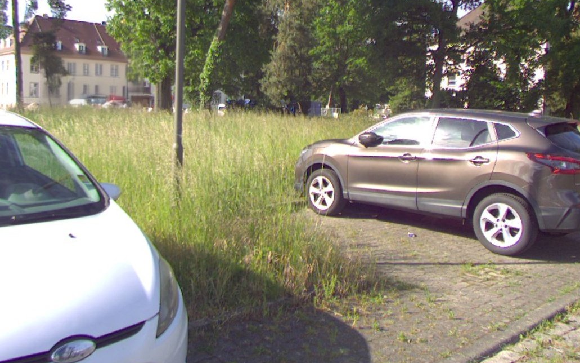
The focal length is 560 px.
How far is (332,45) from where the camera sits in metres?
62.1

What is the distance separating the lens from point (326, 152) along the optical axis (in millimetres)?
8427

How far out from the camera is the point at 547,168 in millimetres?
6283

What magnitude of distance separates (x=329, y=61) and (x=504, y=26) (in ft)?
88.5

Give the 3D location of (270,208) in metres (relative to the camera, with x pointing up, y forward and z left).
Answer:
(-0.37, 8.39, 0.29)

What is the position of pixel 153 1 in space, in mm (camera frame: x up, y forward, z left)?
(10473, 32575, 8279)

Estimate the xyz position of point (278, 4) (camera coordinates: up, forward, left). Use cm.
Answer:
(906, 2914, 60)

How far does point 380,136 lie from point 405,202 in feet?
2.99

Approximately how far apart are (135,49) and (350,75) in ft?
101

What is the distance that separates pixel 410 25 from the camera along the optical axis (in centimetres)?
3916

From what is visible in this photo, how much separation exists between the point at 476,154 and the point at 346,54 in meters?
57.5

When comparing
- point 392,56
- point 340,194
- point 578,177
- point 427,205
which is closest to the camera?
point 578,177

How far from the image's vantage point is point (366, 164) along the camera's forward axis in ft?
25.6

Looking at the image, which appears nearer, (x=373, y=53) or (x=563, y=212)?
(x=563, y=212)

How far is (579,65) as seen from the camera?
133 ft

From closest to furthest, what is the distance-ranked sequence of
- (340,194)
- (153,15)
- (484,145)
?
(484,145)
(340,194)
(153,15)

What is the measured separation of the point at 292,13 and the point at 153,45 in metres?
8.69

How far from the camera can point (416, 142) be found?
736 centimetres

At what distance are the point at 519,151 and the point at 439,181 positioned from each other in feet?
3.30

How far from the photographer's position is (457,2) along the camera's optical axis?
38.5 m

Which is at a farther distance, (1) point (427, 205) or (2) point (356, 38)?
(2) point (356, 38)

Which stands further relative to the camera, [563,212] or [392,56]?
[392,56]

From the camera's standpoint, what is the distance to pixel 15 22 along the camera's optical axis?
4032 cm
